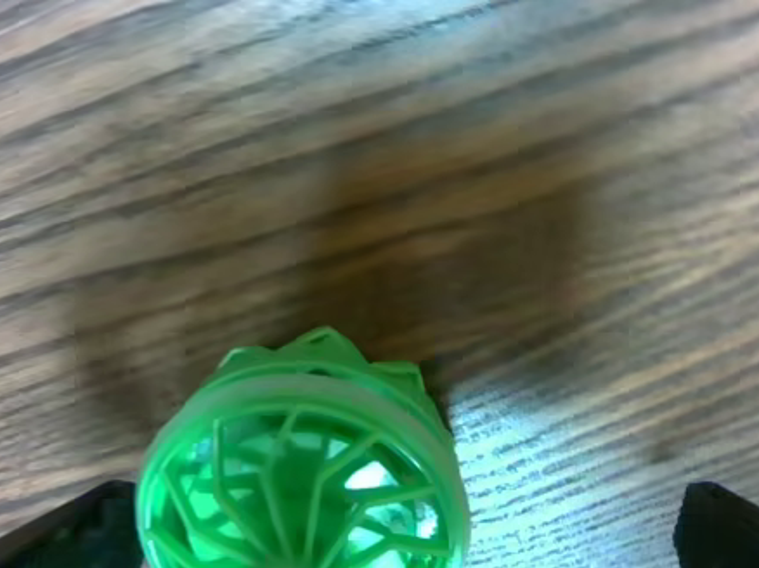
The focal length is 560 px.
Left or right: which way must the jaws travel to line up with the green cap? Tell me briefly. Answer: The green cap? left.
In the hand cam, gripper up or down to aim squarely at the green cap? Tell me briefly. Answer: Up in the wrist-cam view.
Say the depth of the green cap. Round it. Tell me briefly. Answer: 8 centimeters.
